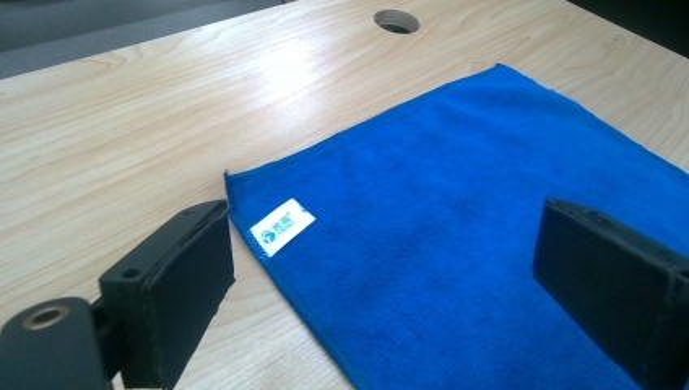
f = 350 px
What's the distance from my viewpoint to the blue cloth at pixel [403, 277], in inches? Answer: Approximately 7.7 in
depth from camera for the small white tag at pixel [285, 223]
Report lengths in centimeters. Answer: Approximately 21.0 cm
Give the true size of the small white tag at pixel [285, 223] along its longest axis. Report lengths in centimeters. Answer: Approximately 3.3 cm
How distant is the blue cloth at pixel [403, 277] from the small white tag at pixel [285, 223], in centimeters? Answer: Approximately 7.5 cm
